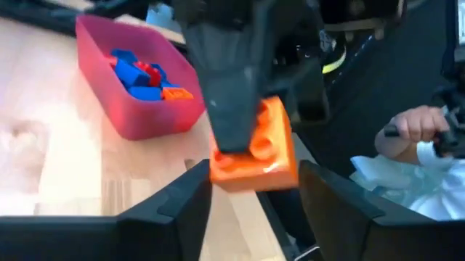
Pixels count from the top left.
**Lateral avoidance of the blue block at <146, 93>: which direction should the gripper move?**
right

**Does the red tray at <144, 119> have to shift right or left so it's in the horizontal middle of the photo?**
right

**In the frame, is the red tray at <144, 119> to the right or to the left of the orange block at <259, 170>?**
left

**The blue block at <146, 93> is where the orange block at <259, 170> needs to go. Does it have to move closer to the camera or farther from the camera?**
farther

